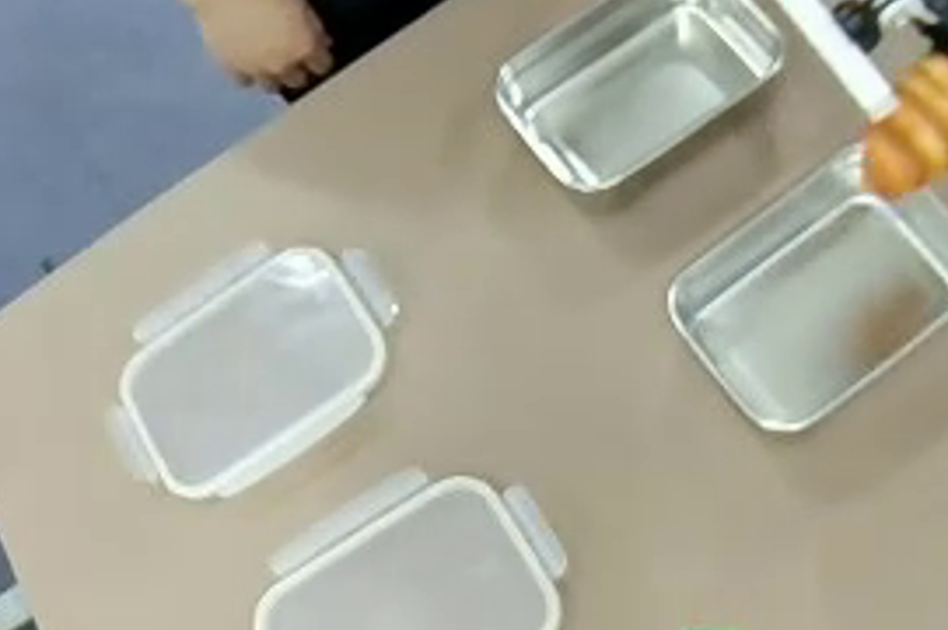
Question: If the robot picked up the lid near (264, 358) and carried it over to the tray near (676, 50), would it move up or down in the image?
Answer: up

Question: which direction does the tray near (676, 50) need to be dragged to reach the lid, right or left?
Answer: left

